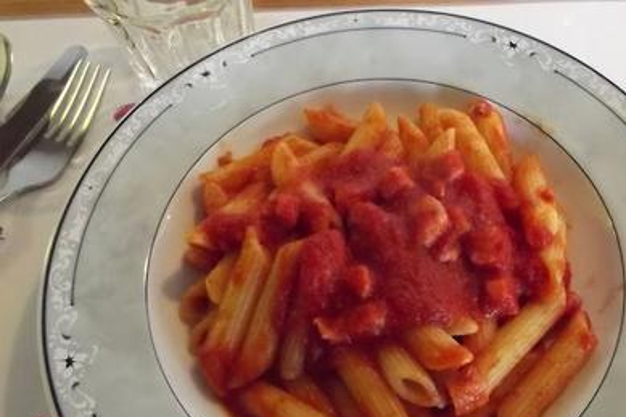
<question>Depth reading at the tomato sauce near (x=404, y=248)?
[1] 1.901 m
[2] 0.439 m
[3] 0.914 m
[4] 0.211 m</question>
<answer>2</answer>
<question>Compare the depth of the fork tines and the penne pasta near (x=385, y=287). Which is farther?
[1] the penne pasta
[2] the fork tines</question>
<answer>2</answer>
